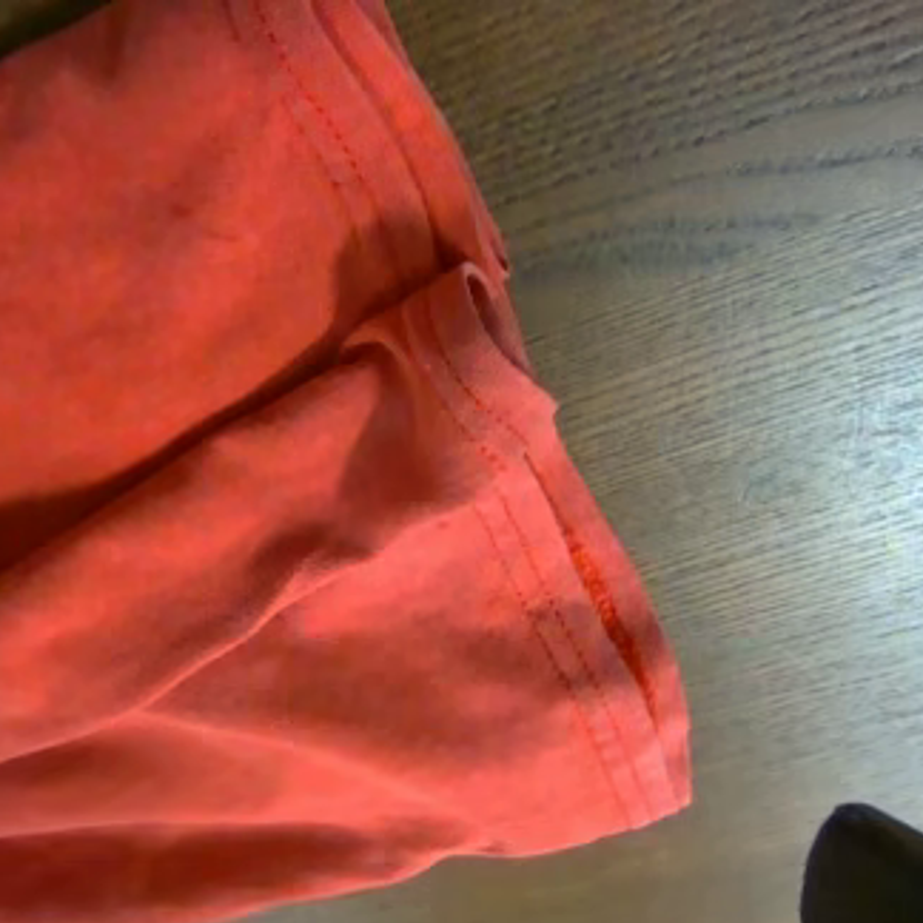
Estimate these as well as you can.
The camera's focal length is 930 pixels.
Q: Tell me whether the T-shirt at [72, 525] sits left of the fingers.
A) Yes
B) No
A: A
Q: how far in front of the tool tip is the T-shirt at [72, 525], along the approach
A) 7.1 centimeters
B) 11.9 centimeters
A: B
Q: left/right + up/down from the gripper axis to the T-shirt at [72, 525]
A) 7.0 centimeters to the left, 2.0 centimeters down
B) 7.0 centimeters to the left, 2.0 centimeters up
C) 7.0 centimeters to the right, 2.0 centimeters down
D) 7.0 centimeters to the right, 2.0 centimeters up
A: A
